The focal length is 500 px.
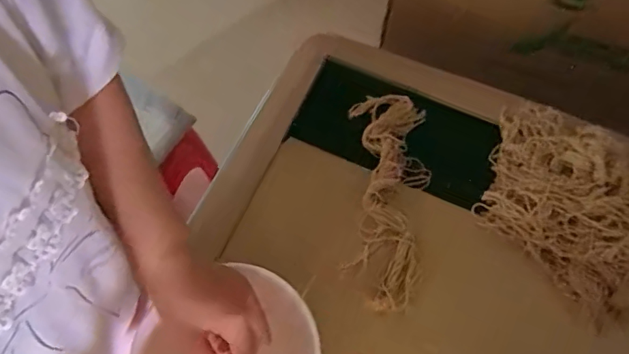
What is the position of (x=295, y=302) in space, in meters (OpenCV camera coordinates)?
(-0.017, 0.112, 0.448)

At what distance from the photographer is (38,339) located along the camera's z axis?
30.5 cm

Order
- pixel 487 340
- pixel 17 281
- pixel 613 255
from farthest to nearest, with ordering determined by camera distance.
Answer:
pixel 487 340 → pixel 613 255 → pixel 17 281

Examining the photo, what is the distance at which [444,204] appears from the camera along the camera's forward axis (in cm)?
62.6

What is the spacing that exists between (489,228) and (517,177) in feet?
0.23

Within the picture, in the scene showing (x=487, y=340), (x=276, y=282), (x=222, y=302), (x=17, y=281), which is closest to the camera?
(x=17, y=281)

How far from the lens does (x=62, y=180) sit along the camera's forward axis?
299 mm

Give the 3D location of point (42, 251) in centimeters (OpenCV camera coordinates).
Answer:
(-15.6, 4.3, 28.8)

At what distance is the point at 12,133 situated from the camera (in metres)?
0.27

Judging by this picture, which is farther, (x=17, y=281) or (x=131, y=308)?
(x=131, y=308)

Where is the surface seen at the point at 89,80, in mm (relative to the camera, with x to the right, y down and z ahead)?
(-170, -73, 378)

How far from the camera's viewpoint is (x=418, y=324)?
0.60m

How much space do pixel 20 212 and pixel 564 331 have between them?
1.874ft

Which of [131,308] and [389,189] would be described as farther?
[389,189]

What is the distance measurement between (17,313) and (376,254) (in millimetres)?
397

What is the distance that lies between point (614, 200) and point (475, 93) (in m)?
0.23

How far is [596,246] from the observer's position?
0.54 m

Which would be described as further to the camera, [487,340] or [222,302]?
[487,340]

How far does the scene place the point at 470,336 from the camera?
0.60m

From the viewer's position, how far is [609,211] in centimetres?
52.9

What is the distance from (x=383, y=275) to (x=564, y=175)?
0.23m

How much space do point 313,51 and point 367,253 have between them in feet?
1.13

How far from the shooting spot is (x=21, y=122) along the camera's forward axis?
0.27 meters
